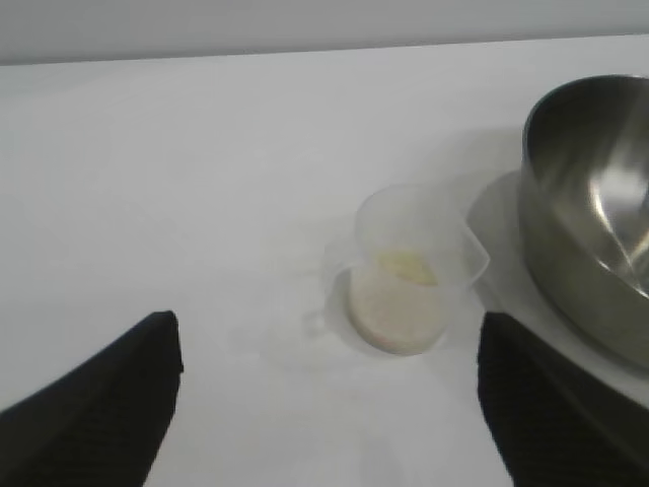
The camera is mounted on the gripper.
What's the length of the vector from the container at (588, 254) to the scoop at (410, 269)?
Best guess: 9.7 centimeters.

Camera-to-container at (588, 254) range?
I'd estimate 24.9 centimeters.

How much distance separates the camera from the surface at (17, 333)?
About 28.0 centimeters from the camera.

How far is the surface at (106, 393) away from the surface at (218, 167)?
Looks like 31.5 centimeters.

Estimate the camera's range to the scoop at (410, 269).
The depth is 30.8 centimeters.

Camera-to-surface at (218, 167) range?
About 38.6 centimeters from the camera.

